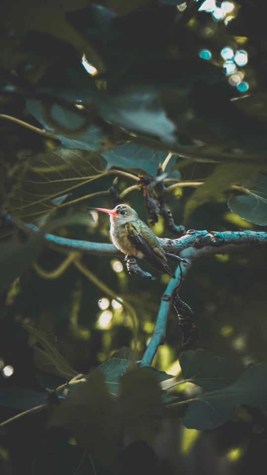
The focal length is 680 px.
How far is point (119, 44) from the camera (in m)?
0.315
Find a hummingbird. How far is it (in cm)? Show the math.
Position in the image: (136, 237)
Edges: (103, 207), (174, 277)
Apparent span = √((174 - 103)² + (277 - 207)²) = 100 px
Real span ≈ 7.7 cm
Distance from the camera = focal length × real span / apparent span = 680 × 7.7 / 100 = 52.4 cm
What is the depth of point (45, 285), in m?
0.742
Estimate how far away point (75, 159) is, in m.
0.477
